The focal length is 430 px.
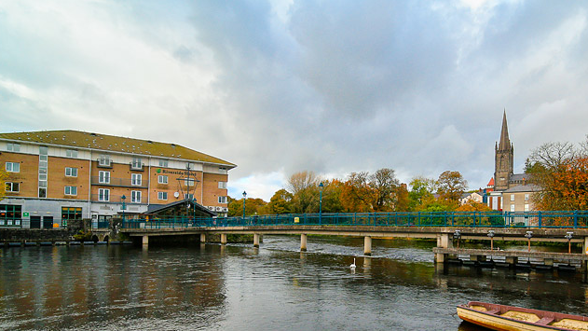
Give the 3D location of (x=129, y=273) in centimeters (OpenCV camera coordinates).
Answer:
(-1029, 690, 2890)

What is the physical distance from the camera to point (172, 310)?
57.2 feet

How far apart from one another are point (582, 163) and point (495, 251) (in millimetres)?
24092

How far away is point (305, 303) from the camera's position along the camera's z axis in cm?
1833

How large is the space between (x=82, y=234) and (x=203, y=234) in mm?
13912

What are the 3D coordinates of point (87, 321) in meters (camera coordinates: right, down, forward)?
(-7.07, 5.40, 15.91)

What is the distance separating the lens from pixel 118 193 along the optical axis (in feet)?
220

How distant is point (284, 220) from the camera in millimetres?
56220

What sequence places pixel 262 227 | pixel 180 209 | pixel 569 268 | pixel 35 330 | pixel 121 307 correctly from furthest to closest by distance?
pixel 180 209
pixel 262 227
pixel 569 268
pixel 121 307
pixel 35 330

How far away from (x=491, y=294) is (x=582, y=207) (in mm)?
28516

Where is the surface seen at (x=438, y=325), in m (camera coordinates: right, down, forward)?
(4.93, 5.44, 14.19)

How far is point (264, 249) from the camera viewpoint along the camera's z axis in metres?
50.3

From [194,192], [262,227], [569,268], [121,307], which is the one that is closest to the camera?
[121,307]

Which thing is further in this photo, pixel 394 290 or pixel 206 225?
pixel 206 225

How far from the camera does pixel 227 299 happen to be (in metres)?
19.7

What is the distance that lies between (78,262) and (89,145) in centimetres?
3406

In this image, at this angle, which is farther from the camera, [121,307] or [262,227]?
[262,227]

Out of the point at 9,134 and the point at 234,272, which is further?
the point at 9,134

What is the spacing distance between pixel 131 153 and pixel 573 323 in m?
64.4

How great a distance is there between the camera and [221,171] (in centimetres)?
7455

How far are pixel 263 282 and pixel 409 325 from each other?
11.5 meters

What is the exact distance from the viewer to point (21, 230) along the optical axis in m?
52.6

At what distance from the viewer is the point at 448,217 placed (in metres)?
33.1
